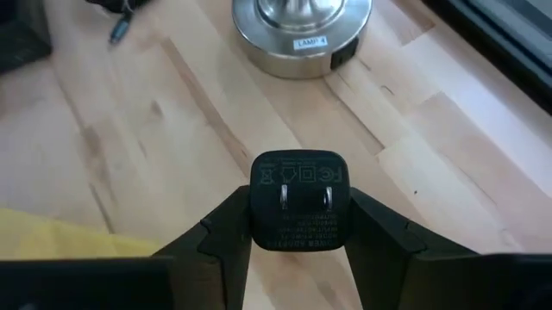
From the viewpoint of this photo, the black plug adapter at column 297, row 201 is 0.088 meters away.
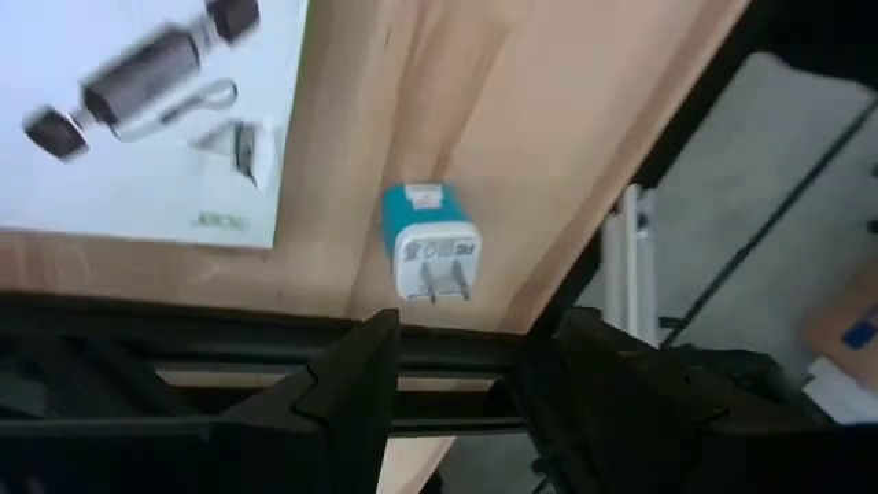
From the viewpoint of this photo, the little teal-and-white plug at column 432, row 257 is 0.169 meters away.
